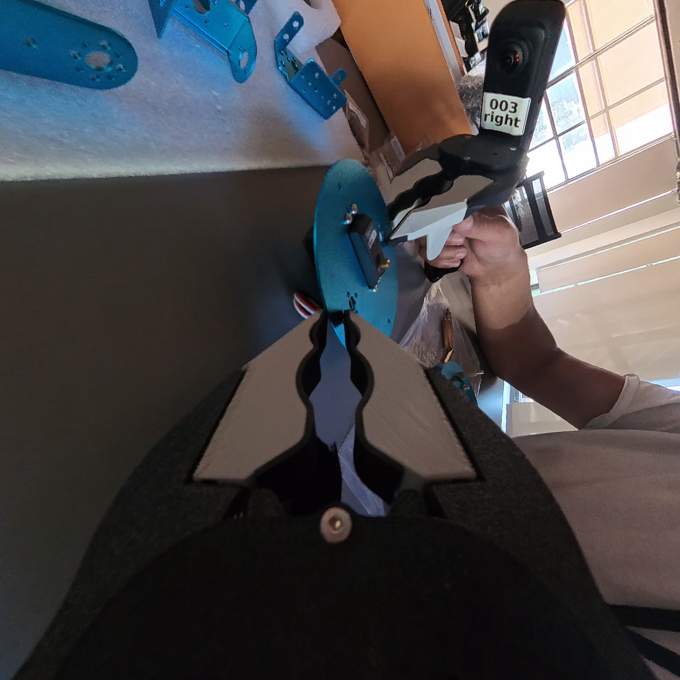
Q1. Point x=159, y=482 is how far from point x=264, y=166, in cm? Just the number.
A1. 17.6

Q2. Which is nearer to us in this shot, point x=70, y=41 or point x=159, y=482?
A2. point x=159, y=482

Q3. Find the depth of point x=602, y=66. I need it in cm. Just the number.
A3. 412.5

